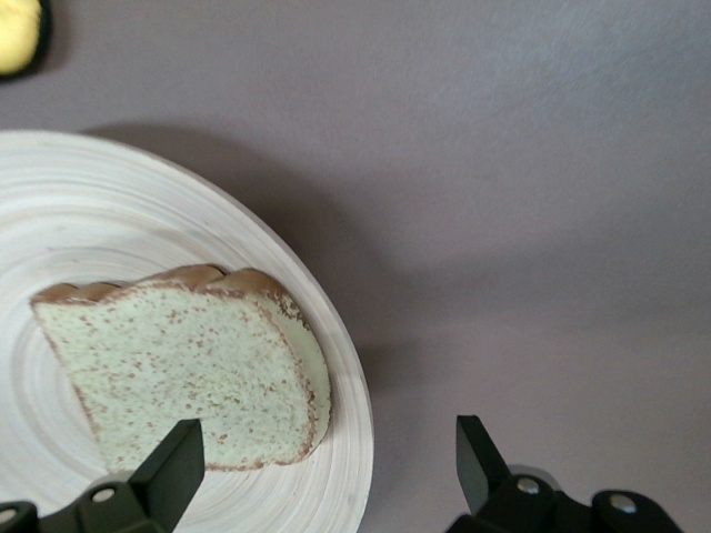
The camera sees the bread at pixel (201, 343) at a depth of twenty centimetres.
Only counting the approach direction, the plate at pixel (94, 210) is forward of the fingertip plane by five centimetres.
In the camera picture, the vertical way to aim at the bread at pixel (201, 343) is up.
